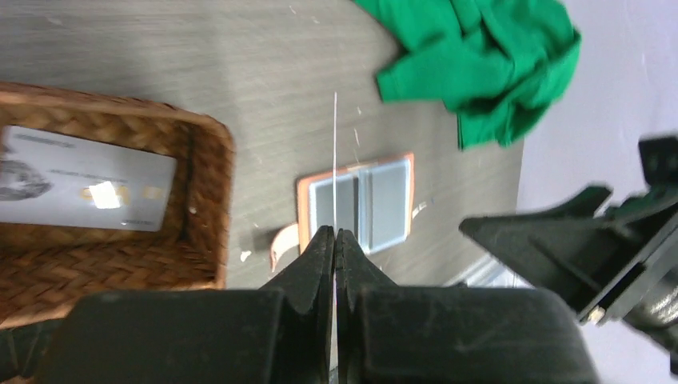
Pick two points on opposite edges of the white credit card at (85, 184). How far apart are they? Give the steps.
Real span ~ 5.3 cm
Endpoints: (82, 226), (89, 141)
Span in pixels = sqrt((89 - 82)**2 + (226 - 141)**2) = 85 px
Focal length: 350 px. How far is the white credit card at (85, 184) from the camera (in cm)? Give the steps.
Distance = focal length * real span / span in pixels = 350 * 5.3 / 85 = 21.8 cm
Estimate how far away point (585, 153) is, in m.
0.528
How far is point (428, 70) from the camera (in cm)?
34.1
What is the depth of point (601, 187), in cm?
27.4
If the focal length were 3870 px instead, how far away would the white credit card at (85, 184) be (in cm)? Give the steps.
Distance = focal length * real span / span in pixels = 3870 * 5.3 / 85 = 241.3 cm
